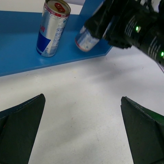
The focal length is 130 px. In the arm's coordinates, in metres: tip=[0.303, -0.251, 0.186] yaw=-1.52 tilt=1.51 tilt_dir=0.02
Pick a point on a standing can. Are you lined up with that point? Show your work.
Standing can: at (52, 28)
Where the gripper would land, going straight down: (48, 134)
Error right in the image ≈ -0.050 m (measured parallel to the ground, though from here the point appears right of the landing spot)
Error up in the image ≈ 0.179 m
Image right, in the arm's axes = (cos(yaw), sin(yaw)) = (cos(-1.52), sin(-1.52)) = (0.051, -0.999)
Image up, in the arm's axes = (-sin(yaw), cos(yaw)) = (0.999, 0.051)
Move = error right · image right + error up · image up = -0.050 · (0.051, -0.999) + 0.179 · (0.999, 0.051) = (0.176, 0.059) m
New position = tip + move = (0.303, -0.251) + (0.176, 0.059) = (0.479, -0.192) m
Length of the move = √(0.176² + 0.059²) = 0.186 m
Lined up (within 0.02 m)? 0.186 ≥ 0.02, so no
